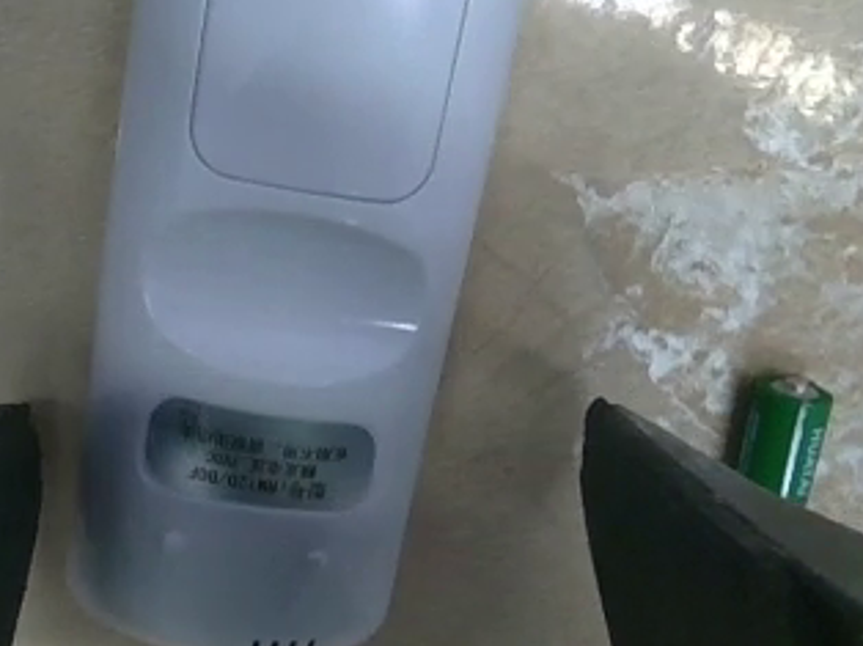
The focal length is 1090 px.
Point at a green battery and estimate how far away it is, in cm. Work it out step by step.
Location: (787, 405)
Endpoints: (745, 426), (822, 445)
Size in the image = sqrt((822 - 745)^2 + (445 - 426)^2) = 79 px
True size ≈ 1.0 cm
Depth = focal length * true size / size in the image = 1090 * 1.0 / 79 = 13.8 cm
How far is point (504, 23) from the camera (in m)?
0.12
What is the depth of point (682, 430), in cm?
15.6
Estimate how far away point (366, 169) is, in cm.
12.1
